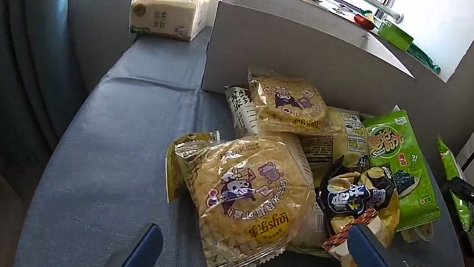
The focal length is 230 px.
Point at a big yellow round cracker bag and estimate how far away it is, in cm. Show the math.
Position in the image: (249, 198)
Edges: (198, 213), (312, 184)
Size in pixels = √((312 - 198)² + (213 - 184)²) = 118 px
Actual size ≈ 7.6 cm
Distance = focal length · actual size / size in pixels = 230 · 7.6 / 118 = 14.8 cm
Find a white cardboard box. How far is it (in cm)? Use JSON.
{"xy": [297, 51], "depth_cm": 23.3}
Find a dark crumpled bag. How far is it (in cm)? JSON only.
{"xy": [355, 194], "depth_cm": 17.4}
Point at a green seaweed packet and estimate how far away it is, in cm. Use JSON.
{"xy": [396, 162], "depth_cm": 22.4}
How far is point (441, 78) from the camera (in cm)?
54.5
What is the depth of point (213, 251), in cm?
11.9
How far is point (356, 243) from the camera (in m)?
0.099
